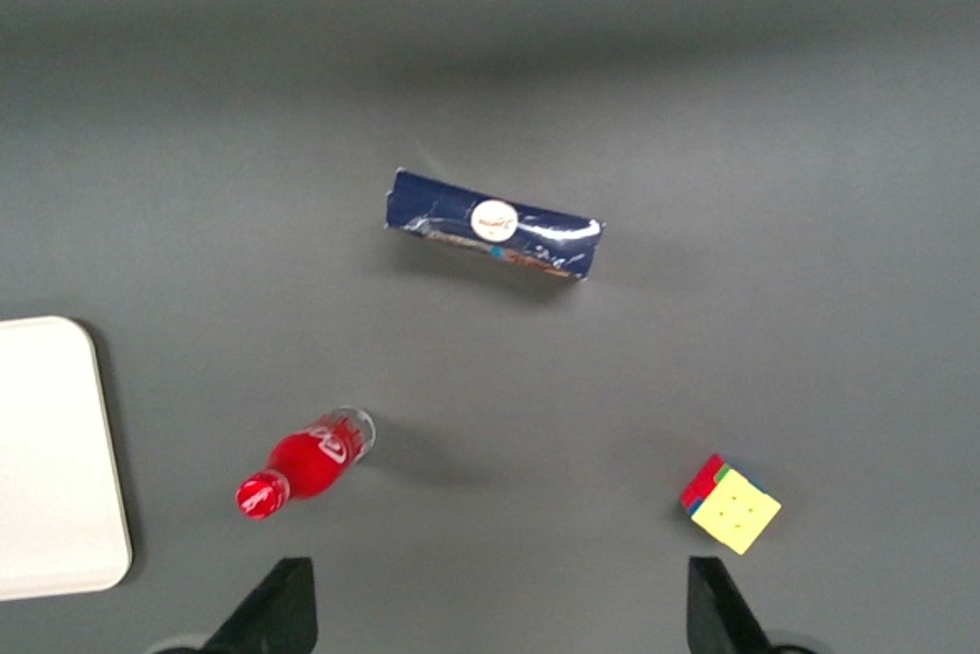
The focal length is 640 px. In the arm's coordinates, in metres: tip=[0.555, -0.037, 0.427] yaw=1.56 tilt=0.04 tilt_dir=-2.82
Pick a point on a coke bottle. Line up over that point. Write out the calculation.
Coke bottle: at (307, 462)
Where the gripper would land: (533, 365)
Gap right in the image ≈ -0.167 m
Gap up in the image ≈ -0.055 m
Image right, in the arm's axes = (cos(yaw), sin(yaw)) = (cos(1.56), sin(1.56)) = (0.011, 1.000)
Image up, in the arm's axes = (-sin(yaw), cos(yaw)) = (-1.000, 0.011)
Move = gap right · image right + gap up · image up = -0.167 · (0.011, 1.000) + (-0.055) · (-1.000, 0.011) = (0.053, -0.168) m
New position = tip + move = (0.555, -0.037) + (0.053, -0.168) = (0.608, -0.205) m
Distance to move = √(0.053² + (-0.168)²) = 0.176 m
Lined up before moving (within 0.02 m)? 0.176 ≥ 0.02, so no
